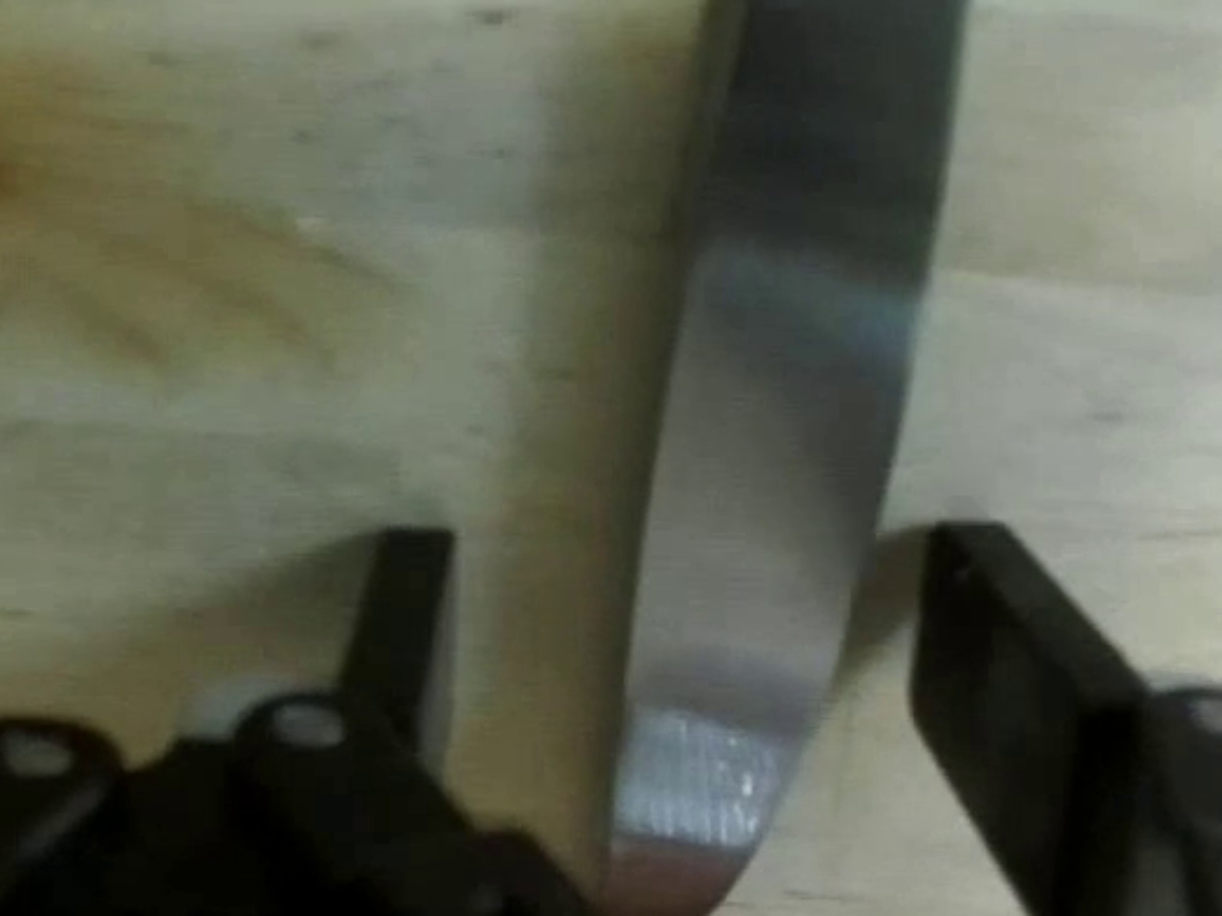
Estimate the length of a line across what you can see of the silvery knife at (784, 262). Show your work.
Physical span ≈ 2.2 cm
Edges: (682, 246), (926, 284)
Span in the image = sqrt((926 - 682)^2 + (284 - 246)^2) = 247 px
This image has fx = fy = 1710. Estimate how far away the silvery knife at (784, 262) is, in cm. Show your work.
Distance from the camera = focal length * physical span / span in the image = 1710 * 2.2 / 247 = 15.2 cm
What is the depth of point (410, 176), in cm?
14.4
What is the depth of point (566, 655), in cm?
17.4
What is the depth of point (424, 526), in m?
0.161
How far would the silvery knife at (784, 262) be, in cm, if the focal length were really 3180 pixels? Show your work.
Distance from the camera = focal length * physical span / span in the image = 3180 * 2.2 / 247 = 28.3 cm
